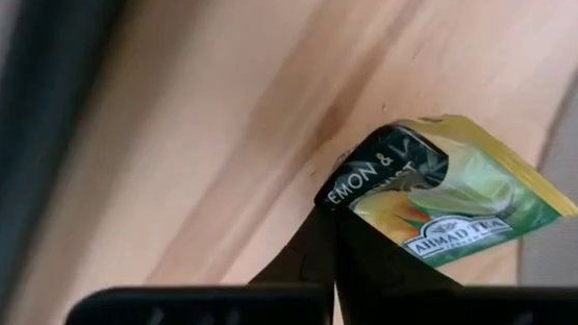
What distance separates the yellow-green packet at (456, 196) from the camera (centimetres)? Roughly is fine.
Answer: 10 centimetres
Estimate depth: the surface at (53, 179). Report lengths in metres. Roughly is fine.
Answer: 0.11 metres
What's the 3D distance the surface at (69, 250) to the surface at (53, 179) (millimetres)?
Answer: 32 millimetres
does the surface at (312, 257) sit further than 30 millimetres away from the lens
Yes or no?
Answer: yes
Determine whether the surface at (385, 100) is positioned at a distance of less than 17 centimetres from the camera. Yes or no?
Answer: yes
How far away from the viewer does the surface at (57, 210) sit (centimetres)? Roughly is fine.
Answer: 12 centimetres
